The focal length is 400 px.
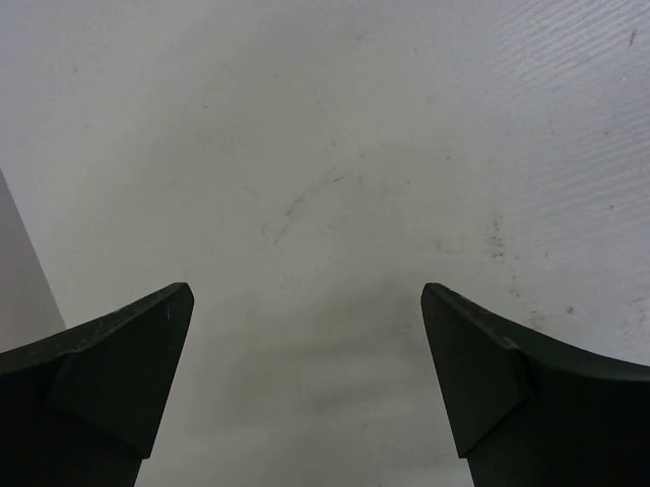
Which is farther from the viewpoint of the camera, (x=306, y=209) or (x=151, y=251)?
(x=151, y=251)

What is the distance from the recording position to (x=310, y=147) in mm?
183

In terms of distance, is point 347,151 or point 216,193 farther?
point 216,193

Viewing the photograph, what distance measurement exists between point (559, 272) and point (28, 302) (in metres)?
0.362

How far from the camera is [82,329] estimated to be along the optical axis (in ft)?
0.326

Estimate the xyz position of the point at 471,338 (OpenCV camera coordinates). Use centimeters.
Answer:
(3.9, 2.3, 10.1)

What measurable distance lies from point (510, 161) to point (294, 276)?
0.358 ft

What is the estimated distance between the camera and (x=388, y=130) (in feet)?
0.555

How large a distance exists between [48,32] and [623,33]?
285 millimetres

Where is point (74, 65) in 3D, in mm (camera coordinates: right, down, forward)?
(-141, -107, 227)

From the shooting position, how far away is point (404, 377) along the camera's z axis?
0.187 meters

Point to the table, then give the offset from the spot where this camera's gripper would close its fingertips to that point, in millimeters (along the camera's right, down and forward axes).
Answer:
(305,294), offset (-1, 6, 49)

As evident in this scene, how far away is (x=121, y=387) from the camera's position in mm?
102

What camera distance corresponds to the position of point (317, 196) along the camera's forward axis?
0.186 m

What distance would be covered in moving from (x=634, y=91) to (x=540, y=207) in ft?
0.158

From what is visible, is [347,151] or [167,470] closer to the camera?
[347,151]

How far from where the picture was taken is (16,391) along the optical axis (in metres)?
0.068

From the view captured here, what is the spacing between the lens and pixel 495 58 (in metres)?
0.150
